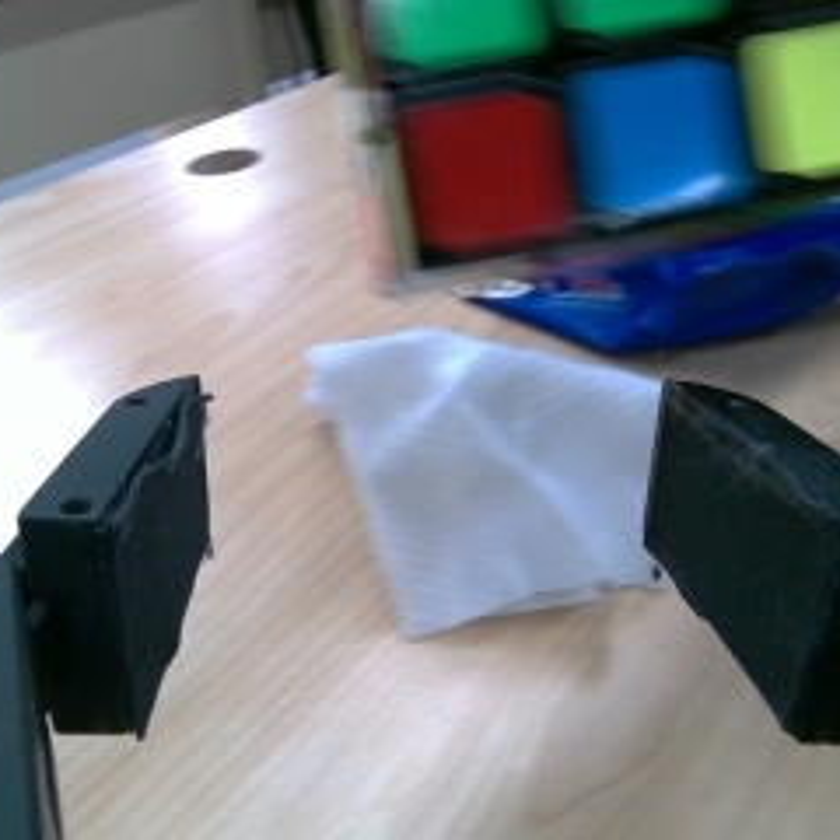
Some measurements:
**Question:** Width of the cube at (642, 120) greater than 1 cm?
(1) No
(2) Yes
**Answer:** 2

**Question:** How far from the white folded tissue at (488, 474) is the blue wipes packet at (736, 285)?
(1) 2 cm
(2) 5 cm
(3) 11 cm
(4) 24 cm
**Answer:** 3

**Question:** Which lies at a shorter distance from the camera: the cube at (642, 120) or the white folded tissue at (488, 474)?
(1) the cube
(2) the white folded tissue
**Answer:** 1

